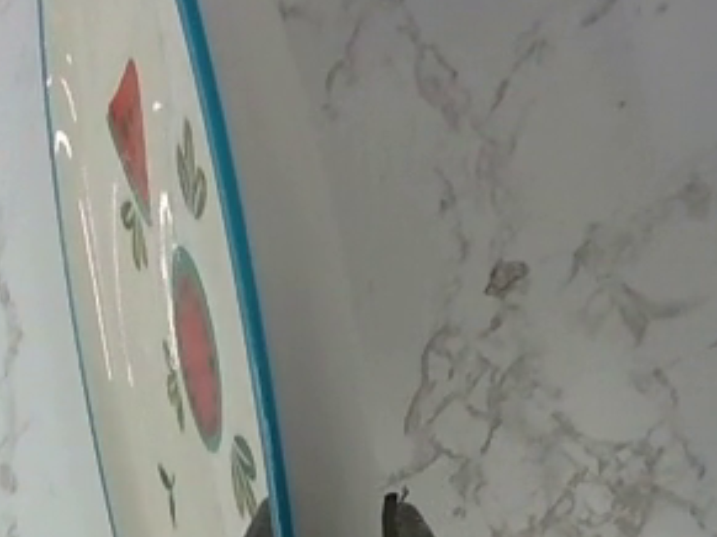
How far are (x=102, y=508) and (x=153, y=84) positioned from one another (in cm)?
20.0

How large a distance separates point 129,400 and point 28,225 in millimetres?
133

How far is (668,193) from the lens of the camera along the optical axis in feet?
0.702

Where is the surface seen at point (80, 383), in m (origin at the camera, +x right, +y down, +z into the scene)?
(-0.102, 0.042, 0.349)

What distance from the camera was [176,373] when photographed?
0.228m

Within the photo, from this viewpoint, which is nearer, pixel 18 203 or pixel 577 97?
pixel 577 97

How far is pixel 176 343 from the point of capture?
0.225 m

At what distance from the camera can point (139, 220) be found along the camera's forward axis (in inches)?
9.03

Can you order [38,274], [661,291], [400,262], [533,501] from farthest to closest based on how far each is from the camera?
1. [38,274]
2. [400,262]
3. [533,501]
4. [661,291]

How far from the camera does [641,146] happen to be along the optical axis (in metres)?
0.218

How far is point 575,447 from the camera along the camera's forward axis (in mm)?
230

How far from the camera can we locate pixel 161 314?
22.9cm

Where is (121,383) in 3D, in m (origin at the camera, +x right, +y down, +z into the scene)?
(-0.063, 0.031, 0.257)

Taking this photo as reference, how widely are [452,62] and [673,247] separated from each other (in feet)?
0.238

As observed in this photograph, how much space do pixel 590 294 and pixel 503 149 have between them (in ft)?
0.136

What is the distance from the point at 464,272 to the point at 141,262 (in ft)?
0.263

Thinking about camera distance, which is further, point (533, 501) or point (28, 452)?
point (28, 452)

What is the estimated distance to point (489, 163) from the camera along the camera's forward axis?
0.241 meters

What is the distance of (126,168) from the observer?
0.227 meters

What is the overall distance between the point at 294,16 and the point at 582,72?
0.292ft

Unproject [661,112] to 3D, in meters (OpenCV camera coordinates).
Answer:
(0.066, -0.034, 0.214)

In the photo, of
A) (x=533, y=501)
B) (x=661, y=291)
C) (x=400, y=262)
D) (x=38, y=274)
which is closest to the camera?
(x=661, y=291)
